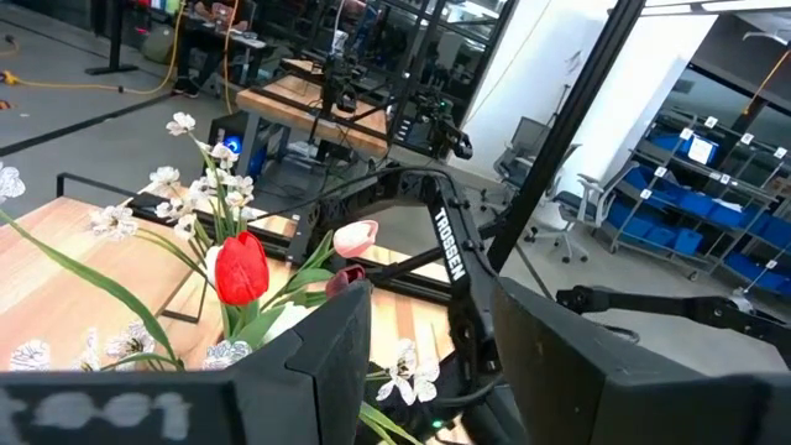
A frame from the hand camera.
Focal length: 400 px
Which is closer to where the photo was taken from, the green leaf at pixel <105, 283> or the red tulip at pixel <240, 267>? green leaf
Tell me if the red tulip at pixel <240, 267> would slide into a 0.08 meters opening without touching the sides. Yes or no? Yes
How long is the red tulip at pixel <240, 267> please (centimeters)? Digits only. 4.8
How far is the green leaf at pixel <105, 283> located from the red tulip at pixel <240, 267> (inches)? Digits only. 2.8
